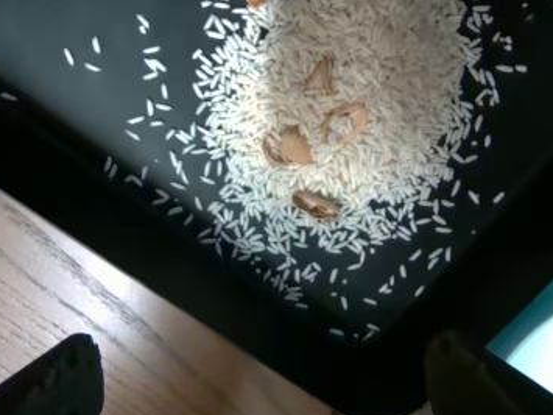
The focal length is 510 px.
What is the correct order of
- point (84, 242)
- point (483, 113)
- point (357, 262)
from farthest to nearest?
point (357, 262)
point (483, 113)
point (84, 242)

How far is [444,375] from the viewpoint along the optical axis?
0.271 feet

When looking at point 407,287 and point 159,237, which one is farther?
point 407,287

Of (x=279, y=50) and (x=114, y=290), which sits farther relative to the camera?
(x=114, y=290)

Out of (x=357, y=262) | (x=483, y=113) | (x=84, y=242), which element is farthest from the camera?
(x=357, y=262)

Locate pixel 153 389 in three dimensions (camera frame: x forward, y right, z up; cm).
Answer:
(25.1, -6.1, -8.9)

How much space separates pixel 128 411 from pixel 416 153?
0.612ft

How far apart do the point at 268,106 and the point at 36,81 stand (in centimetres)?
9.3

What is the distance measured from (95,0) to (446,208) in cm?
16.6

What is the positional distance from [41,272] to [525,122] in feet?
0.720

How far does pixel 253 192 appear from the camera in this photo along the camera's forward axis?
8.42 inches

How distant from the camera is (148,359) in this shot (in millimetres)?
245

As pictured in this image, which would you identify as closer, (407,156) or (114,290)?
(407,156)

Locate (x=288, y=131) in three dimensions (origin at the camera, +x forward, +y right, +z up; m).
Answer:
(0.201, 0.005, 0.030)

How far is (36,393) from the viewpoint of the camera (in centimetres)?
7.5

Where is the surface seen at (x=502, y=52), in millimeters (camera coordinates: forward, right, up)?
(199, 90, 61)

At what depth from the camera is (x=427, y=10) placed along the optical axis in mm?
189

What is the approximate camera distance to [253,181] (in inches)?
8.34

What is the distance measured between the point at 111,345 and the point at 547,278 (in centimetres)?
19.1

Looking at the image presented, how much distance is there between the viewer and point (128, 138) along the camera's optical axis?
0.671 ft

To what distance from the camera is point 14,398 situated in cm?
7.1

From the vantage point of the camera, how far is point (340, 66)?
195 mm

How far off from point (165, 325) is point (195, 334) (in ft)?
0.048
